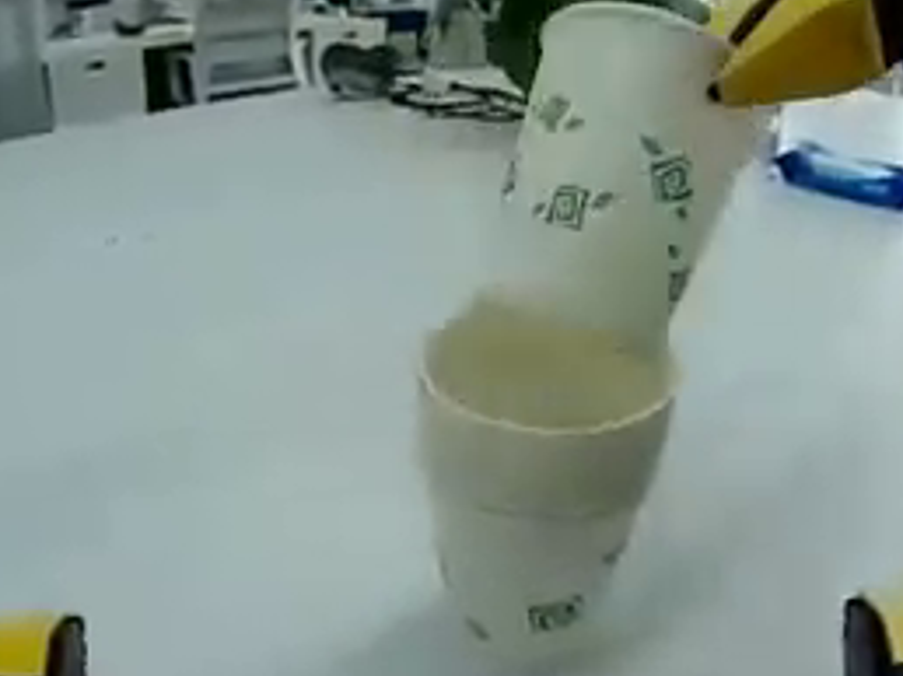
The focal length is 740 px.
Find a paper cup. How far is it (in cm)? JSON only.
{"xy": [628, 159], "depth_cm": 17.5}
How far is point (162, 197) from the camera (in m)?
0.70
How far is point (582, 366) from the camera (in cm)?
19.2
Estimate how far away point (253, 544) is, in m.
0.28
